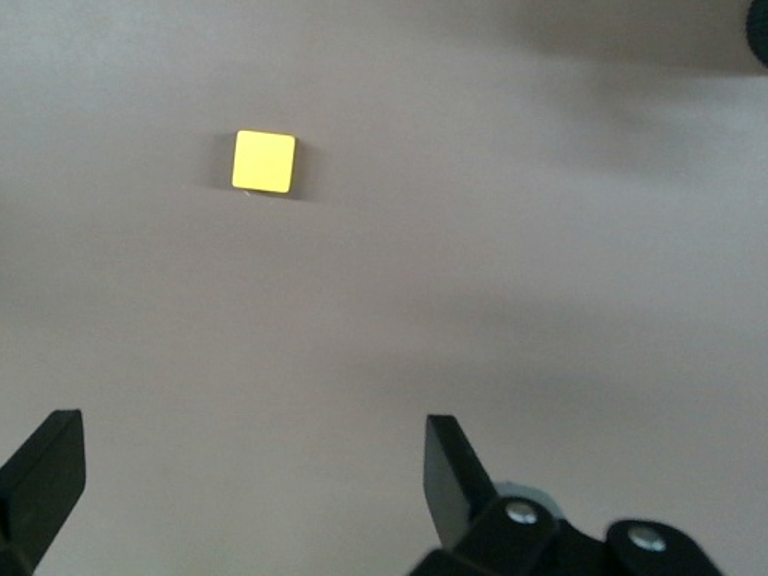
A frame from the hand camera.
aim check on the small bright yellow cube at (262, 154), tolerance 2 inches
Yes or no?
No

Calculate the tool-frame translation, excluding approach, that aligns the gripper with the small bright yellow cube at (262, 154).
Left: 1.7 centimeters and up: 7.4 centimeters

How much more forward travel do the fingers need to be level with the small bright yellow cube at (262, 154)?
35.6 centimeters

